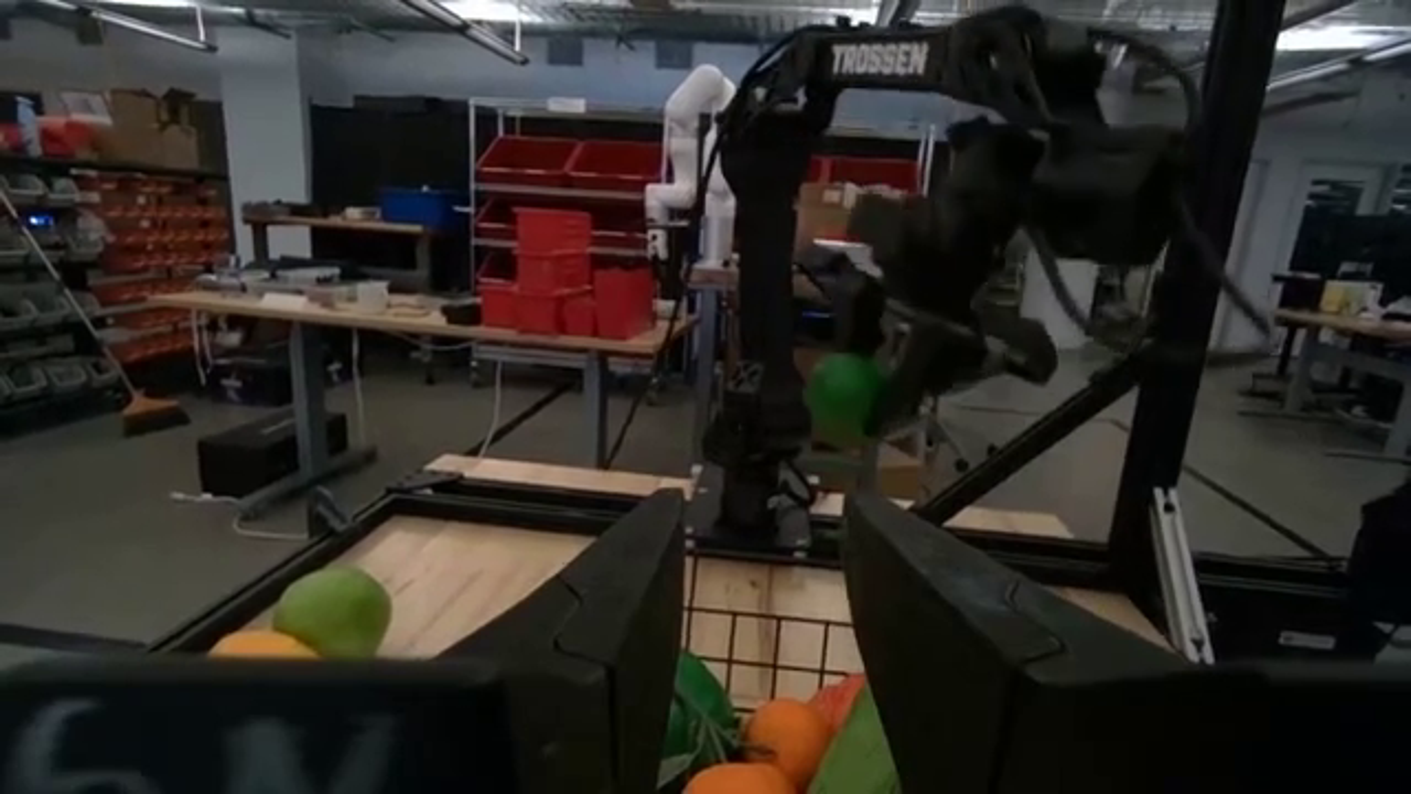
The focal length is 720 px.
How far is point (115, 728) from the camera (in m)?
0.03
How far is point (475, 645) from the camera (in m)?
0.06
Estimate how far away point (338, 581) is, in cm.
47.4
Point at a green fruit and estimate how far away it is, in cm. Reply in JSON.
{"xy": [336, 605], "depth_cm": 45.9}
